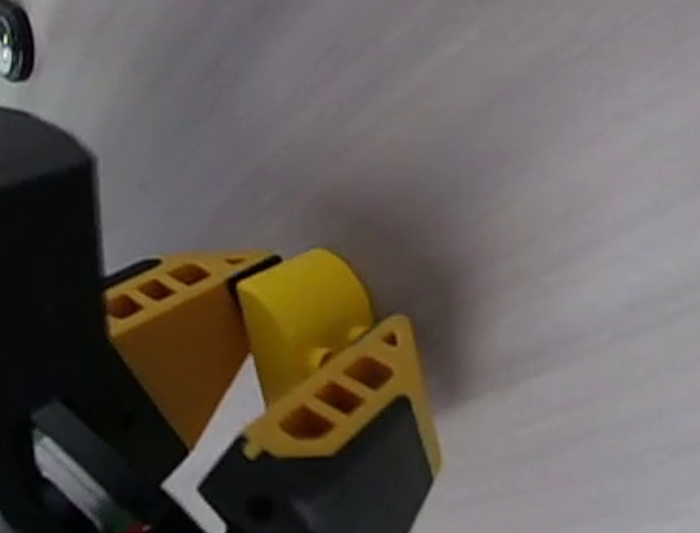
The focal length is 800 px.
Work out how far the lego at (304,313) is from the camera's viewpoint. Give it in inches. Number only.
8.3
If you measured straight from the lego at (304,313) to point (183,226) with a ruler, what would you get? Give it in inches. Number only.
4.0
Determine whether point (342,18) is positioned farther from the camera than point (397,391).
yes
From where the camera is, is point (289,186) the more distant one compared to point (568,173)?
yes
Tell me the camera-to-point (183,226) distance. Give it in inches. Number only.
11.5
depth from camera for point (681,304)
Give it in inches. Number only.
6.4
